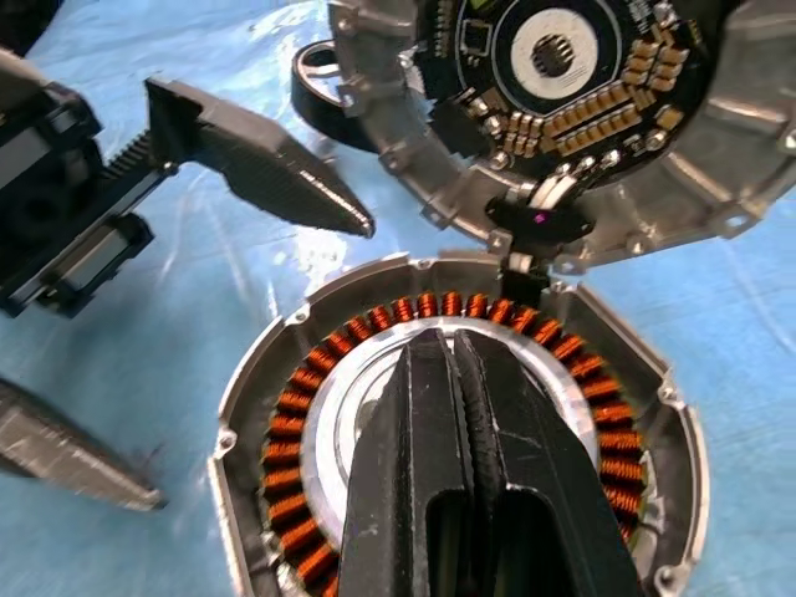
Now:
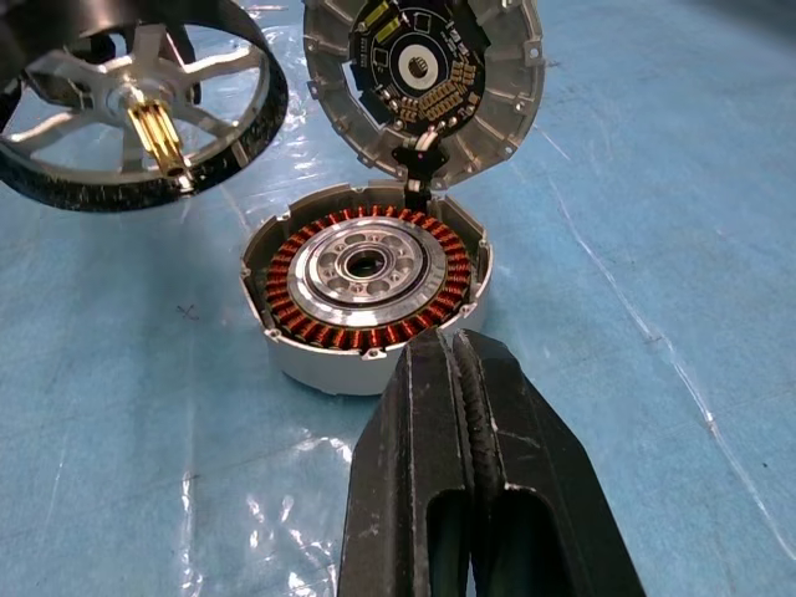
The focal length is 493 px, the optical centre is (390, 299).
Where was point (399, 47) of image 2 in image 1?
[518, 17]
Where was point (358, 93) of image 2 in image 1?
[428, 105]
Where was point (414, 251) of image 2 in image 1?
hidden
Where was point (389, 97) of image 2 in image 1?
[487, 112]
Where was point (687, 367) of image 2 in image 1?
out of view
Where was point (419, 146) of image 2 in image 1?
[539, 200]
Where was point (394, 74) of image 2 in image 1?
[501, 69]
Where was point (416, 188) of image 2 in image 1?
[523, 267]
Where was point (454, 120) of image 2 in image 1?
[614, 156]
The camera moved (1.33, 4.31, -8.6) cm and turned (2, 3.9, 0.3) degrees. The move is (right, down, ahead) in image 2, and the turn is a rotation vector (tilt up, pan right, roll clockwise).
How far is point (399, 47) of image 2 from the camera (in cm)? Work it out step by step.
Match in image 1: (518, 17)
Lens distortion: small
Corrected for the turn = (518, 17) rotated by (-2, -3.9, -0.3) degrees = (479, 43)
Shift in x = 479 - 399 = 80 px
Pixels from centre = 479 - 390 = 89 px
Depth = (focal length * move right - pixels from centre * move ahead) / shift = (493 * 1.33 - 89 * (-8.6)) / 80 = (655.69 - (-765.4)) / 80 = 1421.09 / 80 = 17.8 cm
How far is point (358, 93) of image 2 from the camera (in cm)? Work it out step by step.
Match in image 1: (428, 105)
Lens distortion: small
Corrected for the turn = (428, 105) rotated by (-2, -3.9, -0.3) degrees = (393, 125)
Shift in x = 393 - 358 = 35 px
Pixels from centre = 393 - 390 = 3 px
Depth = (focal length * move right - pixels from centre * move ahead) / shift = (493 * 1.33 - 3 * (-8.6)) / 35 = (655.69 - (-25.8)) / 35 = 681.49 / 35 = 19.5 cm
